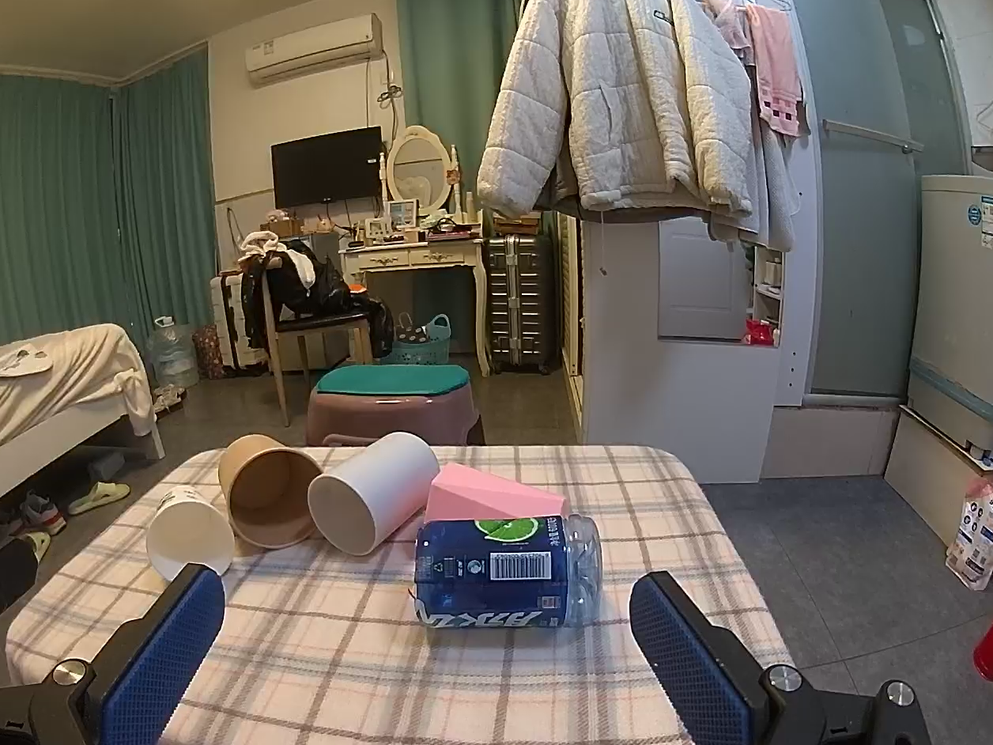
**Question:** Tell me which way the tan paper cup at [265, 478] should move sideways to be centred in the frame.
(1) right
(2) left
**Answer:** (1)

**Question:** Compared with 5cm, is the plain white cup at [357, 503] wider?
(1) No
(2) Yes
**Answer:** (2)

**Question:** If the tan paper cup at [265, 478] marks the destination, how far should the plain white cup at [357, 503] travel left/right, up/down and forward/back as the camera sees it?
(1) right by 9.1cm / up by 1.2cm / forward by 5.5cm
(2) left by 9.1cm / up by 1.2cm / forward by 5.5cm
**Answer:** (2)

